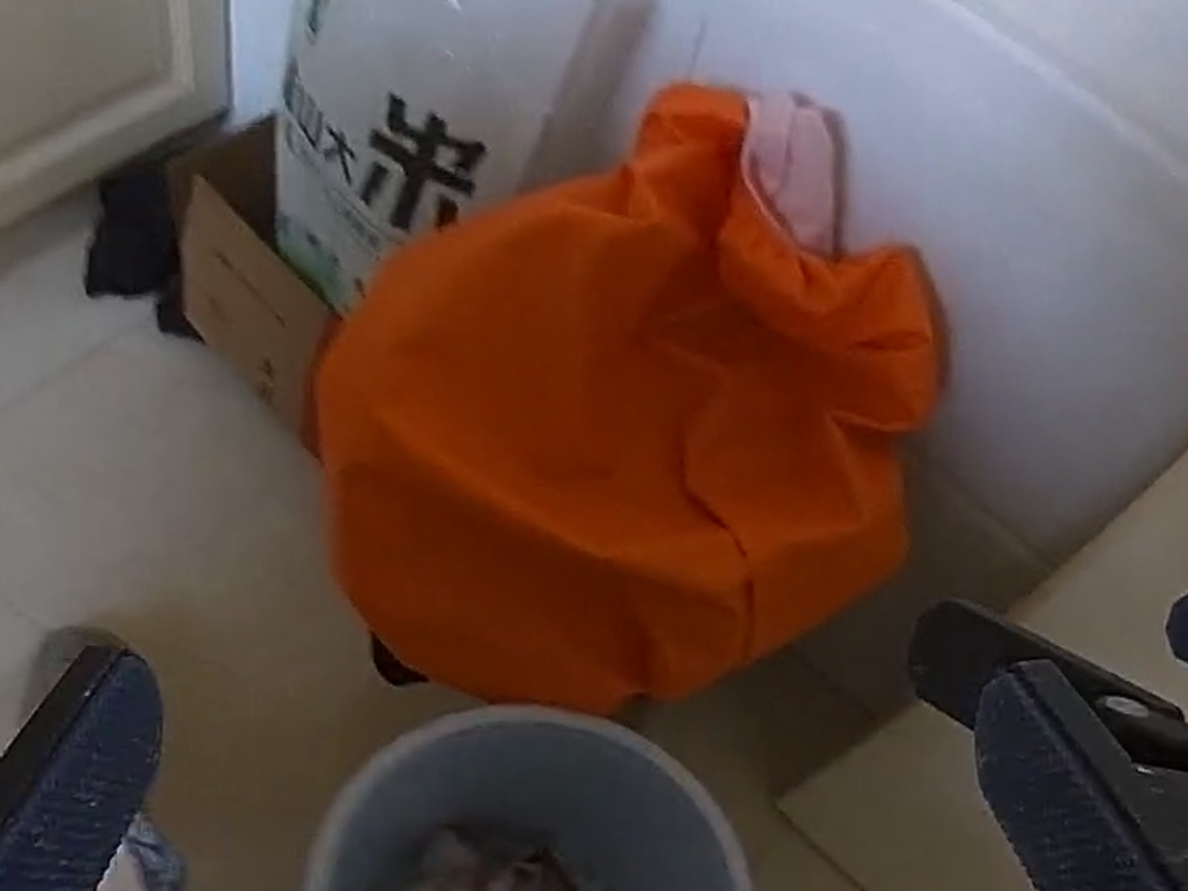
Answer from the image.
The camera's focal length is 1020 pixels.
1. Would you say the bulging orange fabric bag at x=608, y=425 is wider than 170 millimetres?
yes
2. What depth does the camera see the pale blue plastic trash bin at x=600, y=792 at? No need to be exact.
Maybe 60 centimetres.
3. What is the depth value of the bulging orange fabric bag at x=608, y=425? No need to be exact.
Depth: 57 centimetres.
